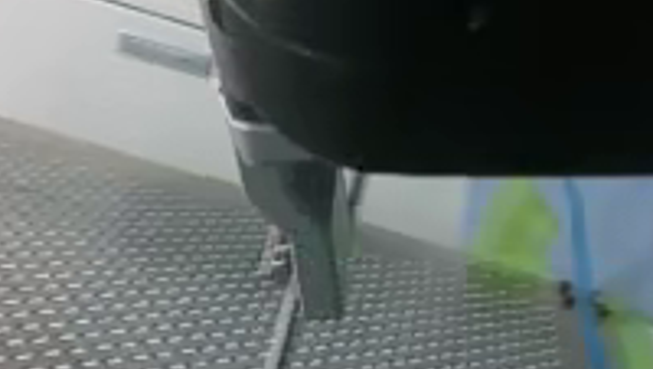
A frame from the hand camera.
Operator: How far from the camera would you say the spot at pixel x=641, y=220 is? Reply in plain English.
Robot: The spot at pixel x=641, y=220 sits about 105.8 cm away.
Operator: How far from the camera would you say the spot at pixel x=621, y=272 is? Reply in plain English.
Robot: The spot at pixel x=621, y=272 sits about 100.6 cm away.
Operator: How far from the camera would you say the spot at pixel x=618, y=321 is? Reply in plain English.
Robot: The spot at pixel x=618, y=321 sits about 77.9 cm away.
Operator: How far from the camera would you say the spot at pixel x=631, y=337 is? Reply in plain English.
Robot: The spot at pixel x=631, y=337 sits about 75.1 cm away.
